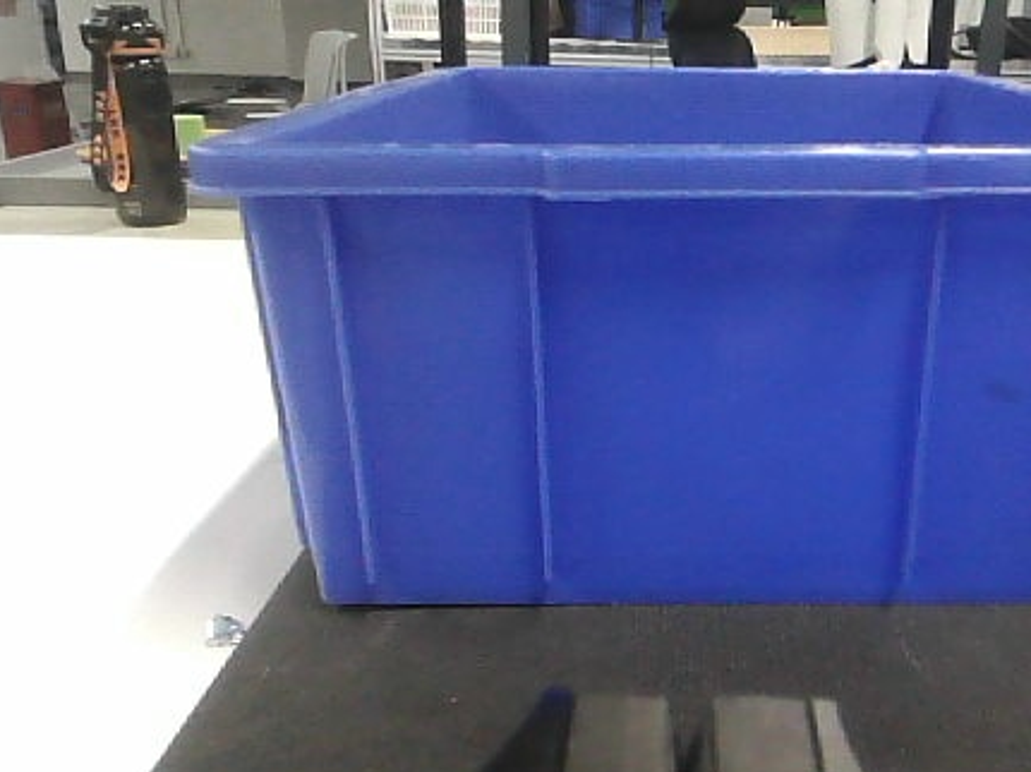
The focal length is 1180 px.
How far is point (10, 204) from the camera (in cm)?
138.4
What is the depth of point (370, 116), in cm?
50.7
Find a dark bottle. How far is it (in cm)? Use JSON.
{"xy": [133, 109], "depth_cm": 120.4}
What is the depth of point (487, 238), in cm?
38.5
